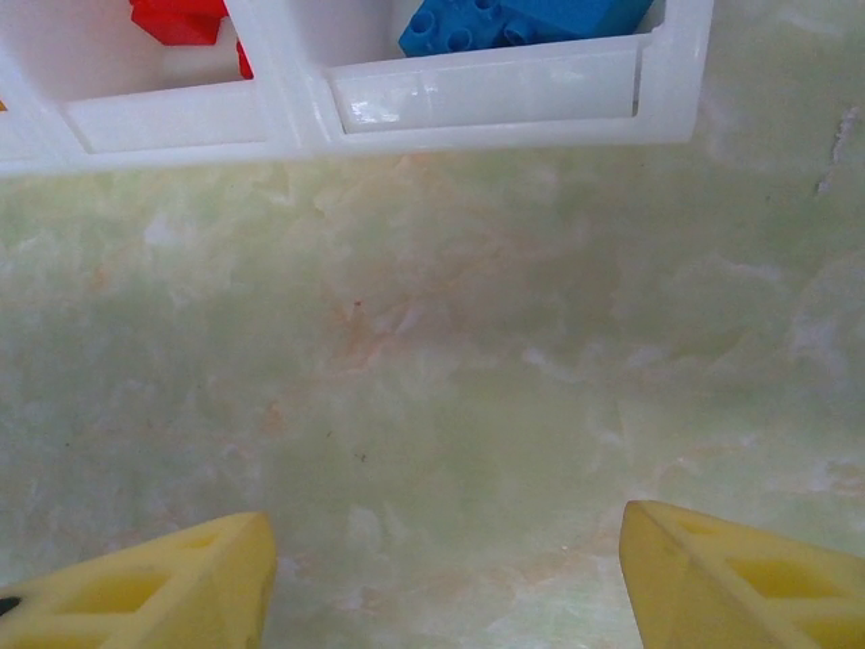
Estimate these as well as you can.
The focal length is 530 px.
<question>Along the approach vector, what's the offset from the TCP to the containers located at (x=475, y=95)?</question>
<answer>9.8 cm</answer>
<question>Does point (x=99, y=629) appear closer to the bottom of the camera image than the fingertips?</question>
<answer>yes</answer>
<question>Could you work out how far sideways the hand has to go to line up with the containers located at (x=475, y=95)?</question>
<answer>0.9 cm right</answer>
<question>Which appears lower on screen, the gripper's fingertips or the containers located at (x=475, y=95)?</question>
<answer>the gripper's fingertips</answer>
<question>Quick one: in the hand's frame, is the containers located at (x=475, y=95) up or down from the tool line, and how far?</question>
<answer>6.9 cm up</answer>
